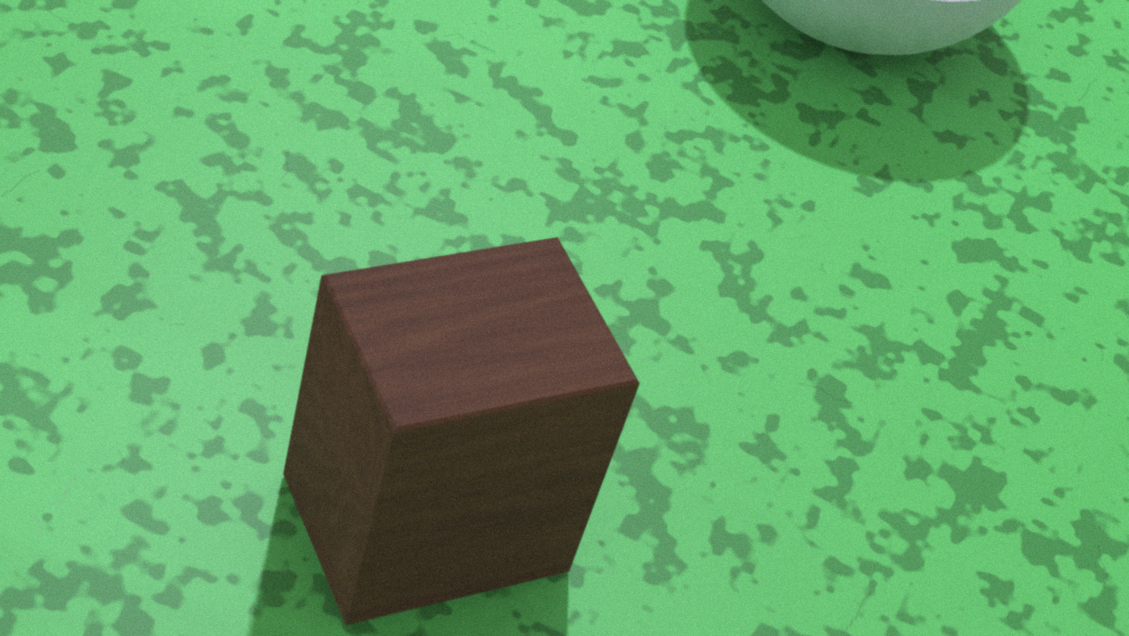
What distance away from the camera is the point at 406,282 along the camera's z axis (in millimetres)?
343

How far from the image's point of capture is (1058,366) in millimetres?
446

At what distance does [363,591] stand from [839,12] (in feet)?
0.644

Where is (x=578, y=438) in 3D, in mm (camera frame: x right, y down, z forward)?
(2, 20, 345)

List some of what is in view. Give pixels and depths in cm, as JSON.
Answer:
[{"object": "block", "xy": [453, 424], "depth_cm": 32.7}]

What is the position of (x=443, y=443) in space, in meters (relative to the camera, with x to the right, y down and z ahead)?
(-0.019, 0.020, 0.330)

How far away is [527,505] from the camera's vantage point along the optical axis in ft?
1.164

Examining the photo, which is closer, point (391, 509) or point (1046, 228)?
point (391, 509)

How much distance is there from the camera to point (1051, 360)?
1.467 ft

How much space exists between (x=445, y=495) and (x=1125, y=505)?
15.8 cm

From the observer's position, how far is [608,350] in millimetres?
343

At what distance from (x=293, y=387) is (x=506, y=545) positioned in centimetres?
6.0

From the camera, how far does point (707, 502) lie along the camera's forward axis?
398 mm

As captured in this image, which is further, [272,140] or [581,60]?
[581,60]

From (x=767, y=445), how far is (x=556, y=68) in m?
0.115

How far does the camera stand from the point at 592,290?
1.413ft

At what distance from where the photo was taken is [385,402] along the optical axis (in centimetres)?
32.5

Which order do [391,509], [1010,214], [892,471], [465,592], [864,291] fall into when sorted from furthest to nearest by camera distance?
[1010,214]
[864,291]
[892,471]
[465,592]
[391,509]
